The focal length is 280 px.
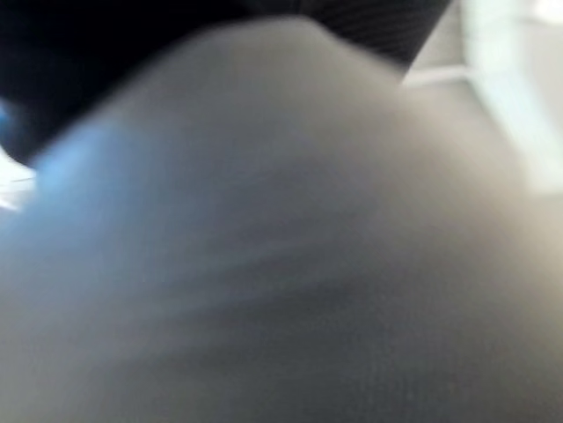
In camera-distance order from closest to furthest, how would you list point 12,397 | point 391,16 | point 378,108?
point 12,397
point 378,108
point 391,16

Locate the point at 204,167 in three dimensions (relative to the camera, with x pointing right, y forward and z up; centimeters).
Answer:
(-1.5, 6.5, 1.3)

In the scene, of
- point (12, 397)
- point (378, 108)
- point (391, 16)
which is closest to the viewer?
point (12, 397)

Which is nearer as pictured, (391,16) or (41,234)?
(41,234)

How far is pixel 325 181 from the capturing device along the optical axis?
0.204 feet

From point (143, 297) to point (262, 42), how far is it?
0.075m

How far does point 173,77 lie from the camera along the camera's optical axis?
0.077m

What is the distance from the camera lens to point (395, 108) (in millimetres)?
70

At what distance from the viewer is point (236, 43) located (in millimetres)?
81

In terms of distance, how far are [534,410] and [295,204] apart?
0.050m

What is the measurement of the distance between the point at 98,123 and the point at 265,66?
4.7 cm

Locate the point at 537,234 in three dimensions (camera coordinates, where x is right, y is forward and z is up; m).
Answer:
(0.052, 0.053, -0.002)

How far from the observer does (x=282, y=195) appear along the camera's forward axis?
0.060 m

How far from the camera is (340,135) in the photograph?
6.9cm

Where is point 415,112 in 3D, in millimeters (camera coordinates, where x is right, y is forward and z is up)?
(36, 68, 28)

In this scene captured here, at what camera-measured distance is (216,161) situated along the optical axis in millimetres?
65

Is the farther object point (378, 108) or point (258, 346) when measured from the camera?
point (378, 108)

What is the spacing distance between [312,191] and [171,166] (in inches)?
1.31

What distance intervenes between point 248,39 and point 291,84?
22mm

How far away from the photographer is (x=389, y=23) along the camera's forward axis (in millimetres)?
125

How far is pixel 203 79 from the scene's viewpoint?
7.6cm
